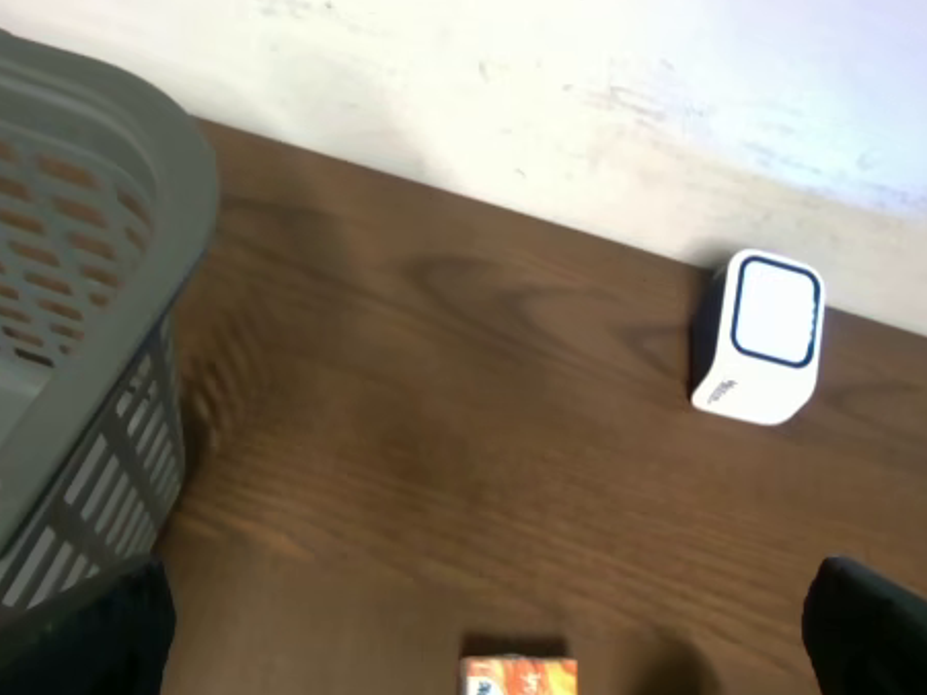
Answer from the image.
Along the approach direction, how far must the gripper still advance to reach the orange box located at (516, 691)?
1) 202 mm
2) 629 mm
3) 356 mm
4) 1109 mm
1
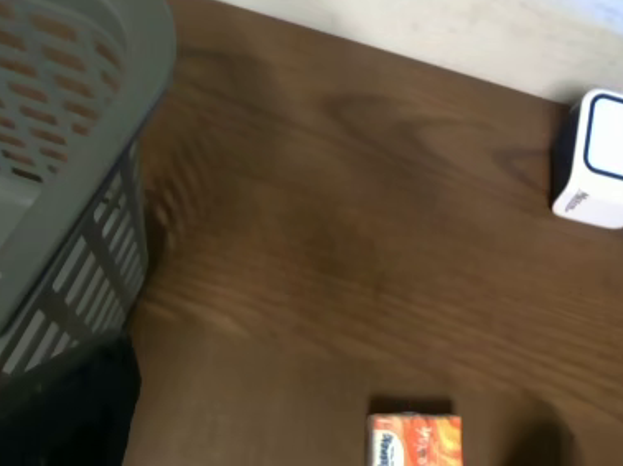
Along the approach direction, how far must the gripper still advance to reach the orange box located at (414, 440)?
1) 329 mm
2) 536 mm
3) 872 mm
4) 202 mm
4
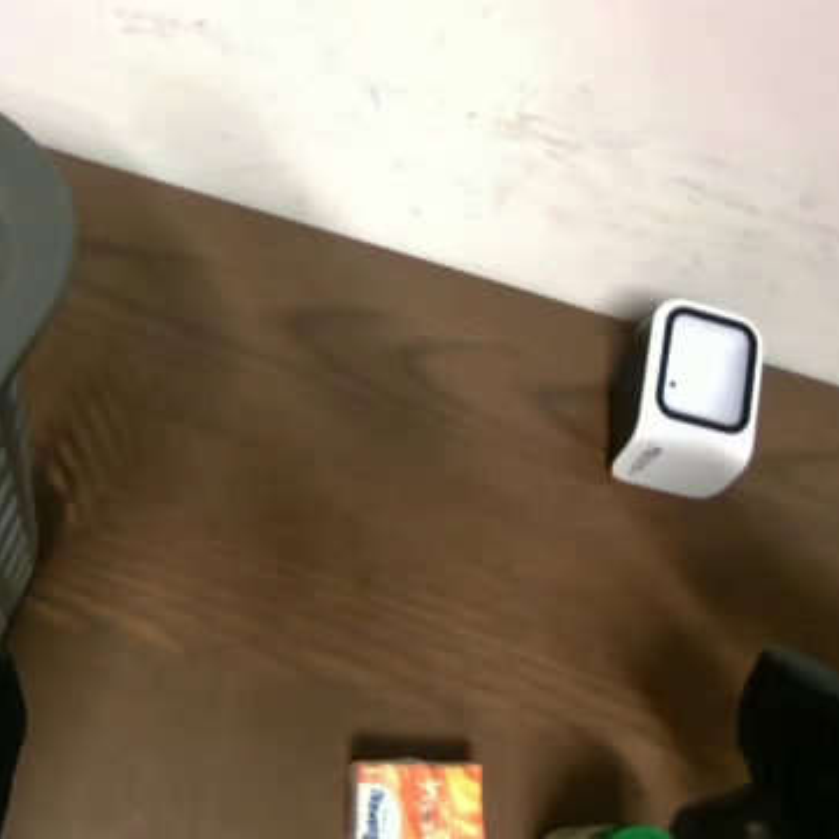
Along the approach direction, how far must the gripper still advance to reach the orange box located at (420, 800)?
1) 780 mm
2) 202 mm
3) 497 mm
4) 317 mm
2
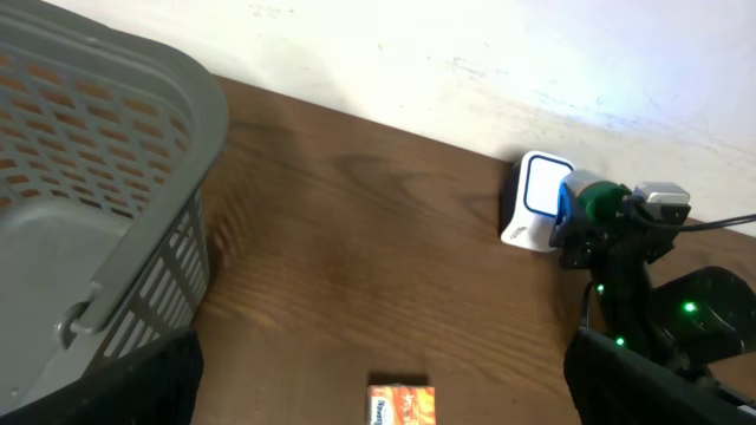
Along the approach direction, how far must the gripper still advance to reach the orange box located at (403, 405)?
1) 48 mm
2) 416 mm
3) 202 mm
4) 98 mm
3
